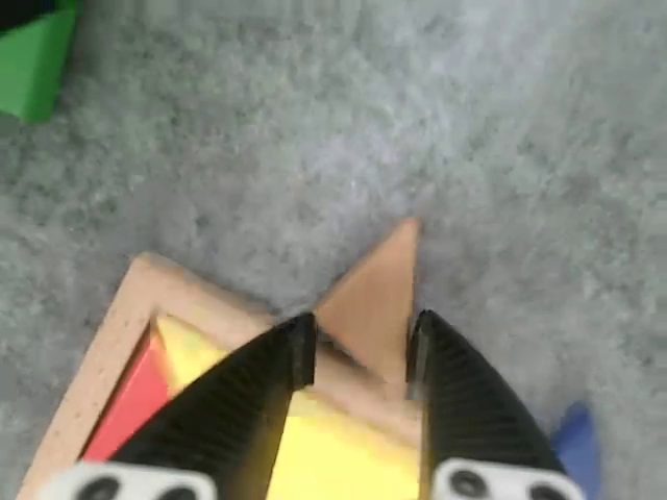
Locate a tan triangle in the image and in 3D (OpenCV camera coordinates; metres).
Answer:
(377, 286), at (0.012, 0.011, 0.117)

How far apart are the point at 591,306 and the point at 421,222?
0.053 meters

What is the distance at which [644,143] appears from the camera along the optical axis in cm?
11.6

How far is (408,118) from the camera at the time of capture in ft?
0.372

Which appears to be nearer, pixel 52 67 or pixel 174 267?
pixel 52 67

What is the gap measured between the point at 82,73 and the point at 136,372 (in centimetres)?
7.5

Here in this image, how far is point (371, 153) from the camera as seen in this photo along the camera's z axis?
11.6cm

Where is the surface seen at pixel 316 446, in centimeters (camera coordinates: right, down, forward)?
(-0.3, 5.6, 13.1)

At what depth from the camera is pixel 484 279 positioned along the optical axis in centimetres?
12.6

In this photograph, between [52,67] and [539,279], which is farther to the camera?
[539,279]

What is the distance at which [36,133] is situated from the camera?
0.370 feet

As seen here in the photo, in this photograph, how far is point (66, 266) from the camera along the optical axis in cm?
12.3

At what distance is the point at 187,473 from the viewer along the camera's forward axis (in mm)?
75

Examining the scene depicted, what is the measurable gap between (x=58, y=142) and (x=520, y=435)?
0.118 meters

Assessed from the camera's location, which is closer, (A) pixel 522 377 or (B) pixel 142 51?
(B) pixel 142 51

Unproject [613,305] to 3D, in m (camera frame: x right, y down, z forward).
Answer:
(0.077, 0.017, 0.129)

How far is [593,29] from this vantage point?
0.108 meters

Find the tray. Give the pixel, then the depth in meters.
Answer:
(117, 343), 0.123 meters

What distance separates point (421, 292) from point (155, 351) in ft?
0.235
